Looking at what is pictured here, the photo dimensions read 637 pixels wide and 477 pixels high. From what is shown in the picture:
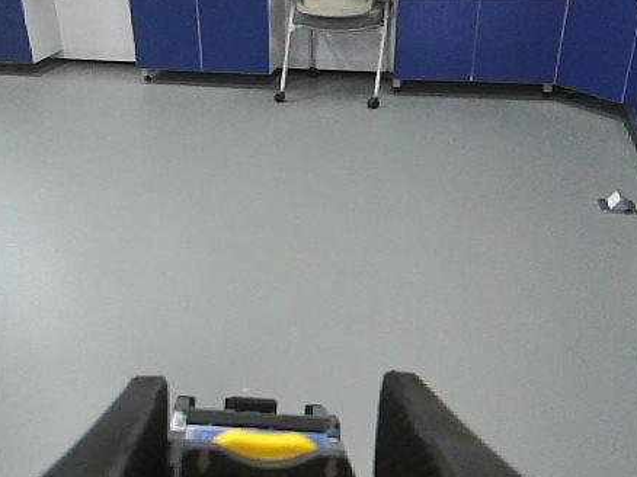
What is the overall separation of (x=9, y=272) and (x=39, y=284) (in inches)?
5.82

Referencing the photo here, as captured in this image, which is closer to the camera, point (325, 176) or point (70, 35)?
point (325, 176)

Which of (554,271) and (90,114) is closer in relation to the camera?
(554,271)

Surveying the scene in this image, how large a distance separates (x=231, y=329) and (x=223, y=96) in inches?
88.55

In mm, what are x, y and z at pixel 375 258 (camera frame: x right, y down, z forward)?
(180, 62, 2284)

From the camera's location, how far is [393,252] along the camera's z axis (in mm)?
2323

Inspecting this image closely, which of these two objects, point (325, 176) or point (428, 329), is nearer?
point (428, 329)

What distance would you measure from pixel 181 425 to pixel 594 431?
163.2 cm

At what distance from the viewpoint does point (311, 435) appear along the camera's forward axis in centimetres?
11.3

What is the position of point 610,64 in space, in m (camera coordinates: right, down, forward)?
(1.334, -0.799, 3.435)

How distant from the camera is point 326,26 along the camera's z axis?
3654 millimetres

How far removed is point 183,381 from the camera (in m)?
1.73

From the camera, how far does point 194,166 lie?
298.2 cm

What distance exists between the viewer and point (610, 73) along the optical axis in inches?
135.73

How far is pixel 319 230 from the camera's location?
2.46 meters

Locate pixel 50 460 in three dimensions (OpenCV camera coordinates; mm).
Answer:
(-568, 471, 1493)

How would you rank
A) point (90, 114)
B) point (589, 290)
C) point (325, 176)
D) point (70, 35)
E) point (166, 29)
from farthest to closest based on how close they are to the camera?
point (70, 35) > point (166, 29) > point (90, 114) > point (325, 176) > point (589, 290)

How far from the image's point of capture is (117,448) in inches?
3.52

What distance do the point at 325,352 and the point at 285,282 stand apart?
36.0cm

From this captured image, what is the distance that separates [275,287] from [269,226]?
1.337 ft

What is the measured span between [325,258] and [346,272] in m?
0.11

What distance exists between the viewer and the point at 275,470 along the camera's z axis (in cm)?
10.2

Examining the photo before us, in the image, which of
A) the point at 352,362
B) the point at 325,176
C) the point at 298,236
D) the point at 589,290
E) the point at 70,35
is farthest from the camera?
the point at 70,35
